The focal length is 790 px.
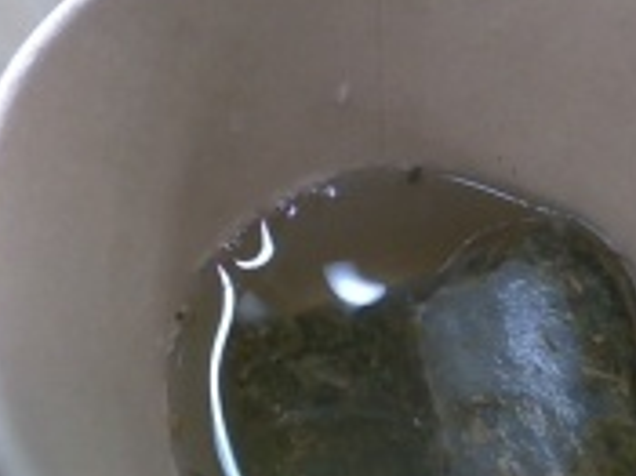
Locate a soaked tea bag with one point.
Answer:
(532, 386)

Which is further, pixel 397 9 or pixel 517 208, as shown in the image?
pixel 517 208

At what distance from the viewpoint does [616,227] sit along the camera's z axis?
0.408 ft

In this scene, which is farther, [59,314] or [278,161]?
[278,161]

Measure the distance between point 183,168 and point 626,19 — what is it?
64mm

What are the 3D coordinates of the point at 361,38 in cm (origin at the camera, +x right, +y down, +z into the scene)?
(0.7, -3.1, 12.2)

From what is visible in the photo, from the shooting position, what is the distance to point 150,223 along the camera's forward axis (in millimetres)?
112

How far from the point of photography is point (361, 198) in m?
0.146

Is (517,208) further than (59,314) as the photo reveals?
Yes

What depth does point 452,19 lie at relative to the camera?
11.7 cm

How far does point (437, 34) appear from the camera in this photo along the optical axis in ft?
0.395

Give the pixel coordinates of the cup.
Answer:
(448, 270)

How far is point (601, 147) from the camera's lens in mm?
118

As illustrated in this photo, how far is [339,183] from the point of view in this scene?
0.147 m

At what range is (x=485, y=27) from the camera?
0.380ft

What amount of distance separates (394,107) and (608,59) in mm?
40

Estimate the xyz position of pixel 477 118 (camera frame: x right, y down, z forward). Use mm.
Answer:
(27, -20, 132)

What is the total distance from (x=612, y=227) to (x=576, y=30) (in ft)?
0.113
